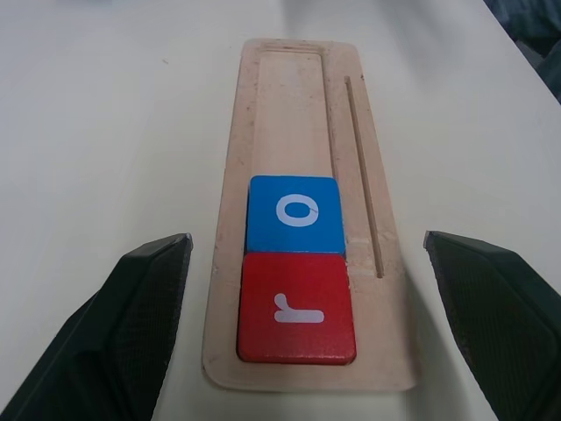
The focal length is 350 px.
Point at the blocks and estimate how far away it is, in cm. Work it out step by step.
Position in the image: (297, 307)
Endpoints: (242, 268), (347, 271)
Apparent size = sqrt((347 - 242)^2 + (271 - 268)^2) = 105 px
Real size ≈ 3.2 cm
Depth = focal length * real size / apparent size = 350 * 3.2 / 105 = 10.7 cm
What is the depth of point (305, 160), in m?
0.15
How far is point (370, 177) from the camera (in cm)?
14.9
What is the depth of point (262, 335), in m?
0.09
